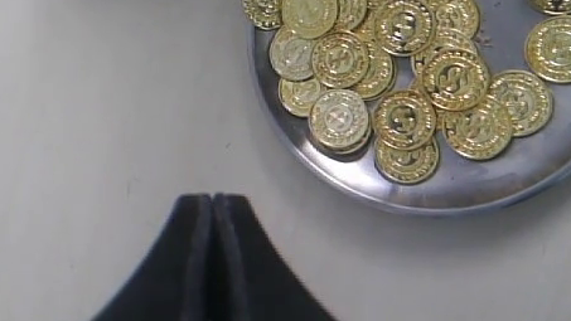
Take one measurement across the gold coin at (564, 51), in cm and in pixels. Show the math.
True size ≈ 3.3 cm
Endpoints: (564, 16), (564, 82)
Size in the image = 82 − 16 = 66 px
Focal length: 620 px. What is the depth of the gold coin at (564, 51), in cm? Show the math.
Depth = focal length × true size / size in the image = 620 × 3.3 / 66 = 31.0 cm
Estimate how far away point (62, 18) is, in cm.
47.3
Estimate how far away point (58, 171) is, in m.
0.461
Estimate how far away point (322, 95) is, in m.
0.365
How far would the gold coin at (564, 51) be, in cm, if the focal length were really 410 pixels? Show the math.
Depth = focal length × true size / size in the image = 410 × 3.3 / 66 = 20.5 cm
